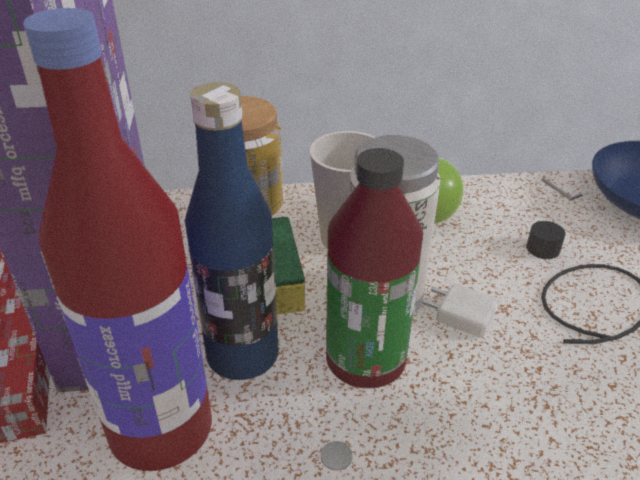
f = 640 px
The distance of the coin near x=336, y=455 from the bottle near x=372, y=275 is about 13.3 cm.
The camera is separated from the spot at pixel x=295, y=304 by 55.9 cm.
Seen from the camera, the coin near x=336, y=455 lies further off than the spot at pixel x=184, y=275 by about 7.6 cm.
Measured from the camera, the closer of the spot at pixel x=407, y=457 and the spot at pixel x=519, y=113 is the spot at pixel x=407, y=457.
